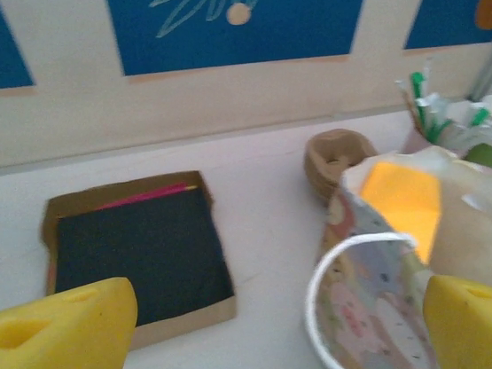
Operator: Advance the TCP 70 cm along its approach direction: would it remain short of the box at 140,250? True or false?
Robot: False
Operator: If the end effector travels 30 cm straight along where it's pointed, does it stop short of the bag at 378,309? True or false?
Robot: False
Operator: Left or right of the claw is the bag at 378,309?
Robot: right
Operator: Tool tip moves 18 cm along its heading. Still short of the handle at 378,238 afterwards? True or false?
Robot: False
